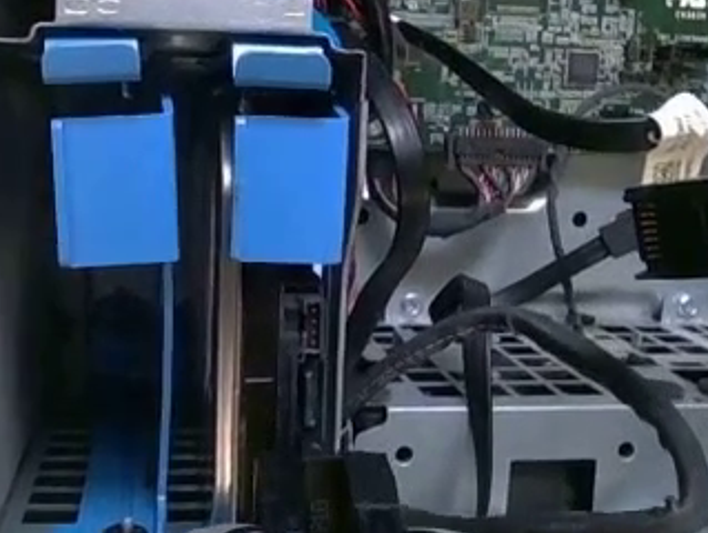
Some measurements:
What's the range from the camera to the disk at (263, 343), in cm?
Approx. 16.5 centimeters
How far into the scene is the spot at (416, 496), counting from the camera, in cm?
Approx. 23.3 centimeters
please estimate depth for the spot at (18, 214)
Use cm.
Approx. 18.8 centimeters
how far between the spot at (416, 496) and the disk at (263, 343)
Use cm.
Approx. 8.8 centimeters
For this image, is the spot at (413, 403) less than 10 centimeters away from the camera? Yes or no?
No
